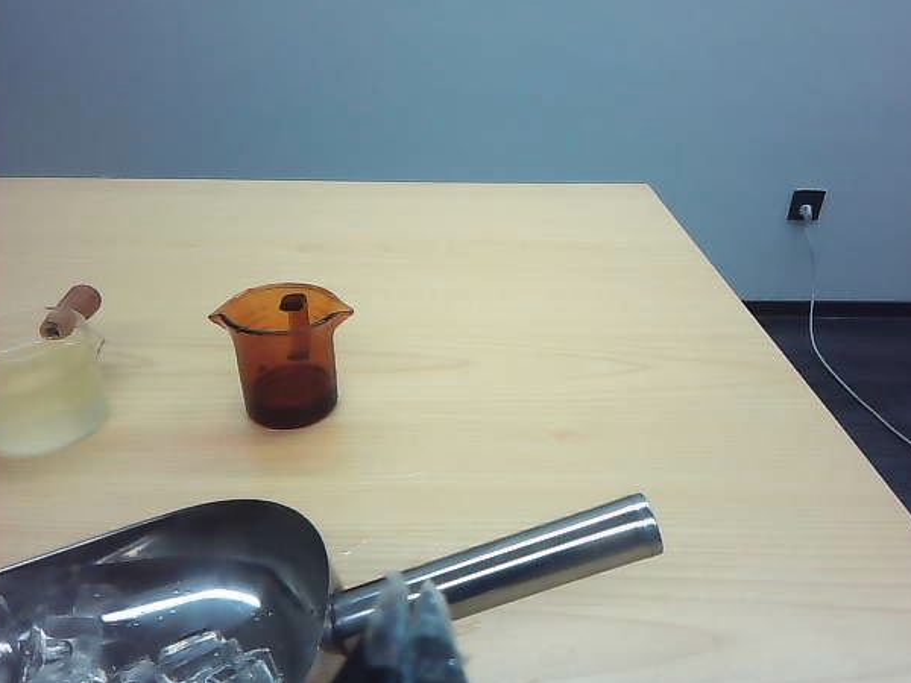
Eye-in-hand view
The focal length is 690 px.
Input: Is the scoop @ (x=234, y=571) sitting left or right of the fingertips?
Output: I'm going with left.
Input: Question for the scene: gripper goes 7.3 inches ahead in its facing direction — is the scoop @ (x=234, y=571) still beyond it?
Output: no
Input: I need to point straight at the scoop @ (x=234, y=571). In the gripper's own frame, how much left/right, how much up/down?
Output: Go 3.0 inches to the left and 4.3 inches down.
